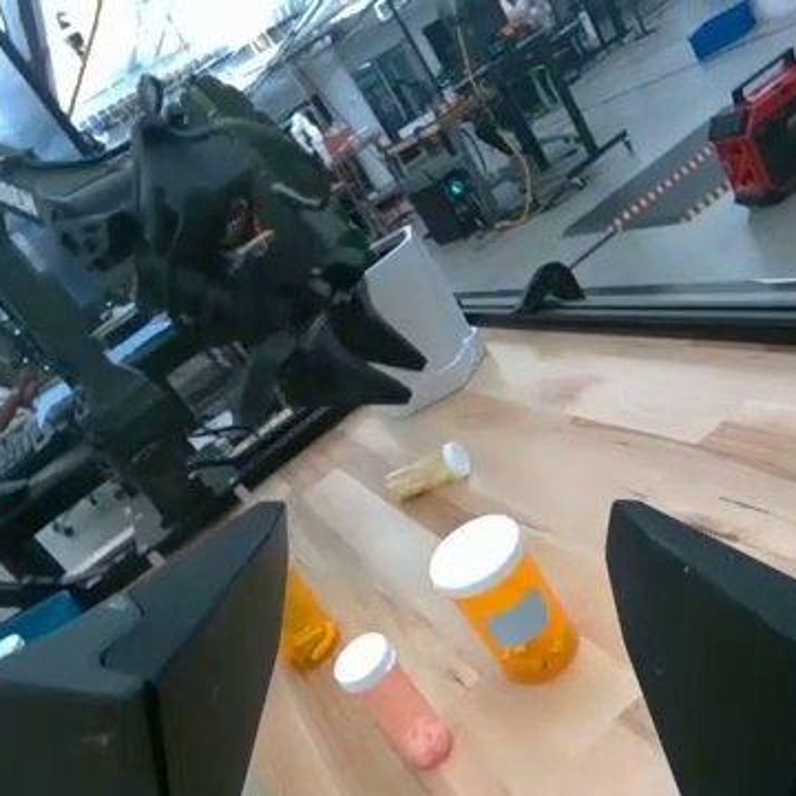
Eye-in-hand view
Given the fingertips' 4 in straight-line range, does the white cap located at (476,560) lie out of range? True or false? -> true
Gripper fingertips to the narrow bottle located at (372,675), straight line: more than 20 in? True or false? -> false
